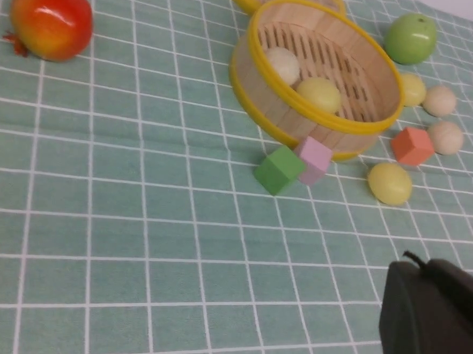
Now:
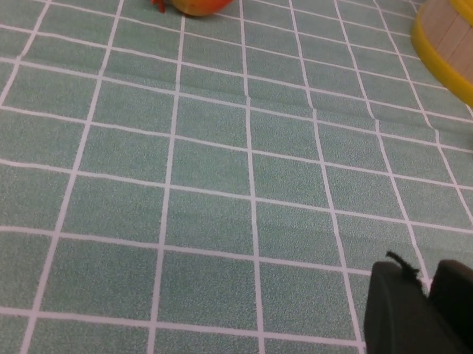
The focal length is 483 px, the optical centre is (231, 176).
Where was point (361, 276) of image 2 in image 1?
[157, 262]
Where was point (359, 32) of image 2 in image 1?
[188, 63]
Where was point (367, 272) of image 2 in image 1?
[161, 259]
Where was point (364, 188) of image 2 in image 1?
[170, 200]
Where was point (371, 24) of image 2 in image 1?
[199, 55]
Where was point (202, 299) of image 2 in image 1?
[51, 287]
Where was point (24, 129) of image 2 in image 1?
out of view
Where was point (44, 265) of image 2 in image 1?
out of view
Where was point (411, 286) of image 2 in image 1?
on the gripper
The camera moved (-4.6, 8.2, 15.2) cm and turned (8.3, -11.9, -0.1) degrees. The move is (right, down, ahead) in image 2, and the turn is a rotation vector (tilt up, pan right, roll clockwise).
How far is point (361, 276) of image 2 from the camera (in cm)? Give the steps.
In image 1: (157, 262)
Lens distortion: small
Corrected for the turn = (157, 262) rotated by (-8.3, 11.9, 0.1) degrees = (257, 336)
Shift in x = 257 - 361 = -104 px
Pixels from centre = 257 - 231 = 26 px
Depth = (focal length * move right - pixels from centre * move ahead) / shift = (483 * (-4.6) - 26 * 15.2) / (-104) = (-2221.8 - 395.2) / (-104) = -2617 / (-104) = 25.2 cm
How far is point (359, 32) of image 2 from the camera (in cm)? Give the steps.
In image 1: (188, 63)
Lens distortion: small
Corrected for the turn = (188, 63) rotated by (-8.3, 11.9, 0.1) degrees = (289, 135)
Shift in y = 135 - 32 = 103 px
Pixels from centre = 135 - 176 = -41 px
Depth = (focal length * move down - pixels from centre * move ahead) / shift = (483 * 8.2 - (-41) * 15.2) / 103 = (3960.6 - (-623.2)) / 103 = 4583.8 / 103 = 44.5 cm
